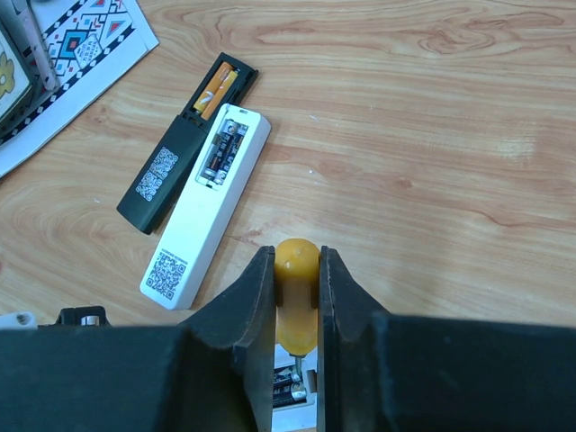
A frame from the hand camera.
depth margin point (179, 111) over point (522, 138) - 10cm
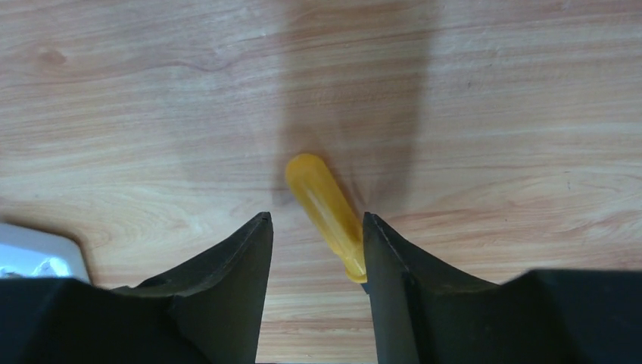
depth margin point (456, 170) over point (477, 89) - 2cm
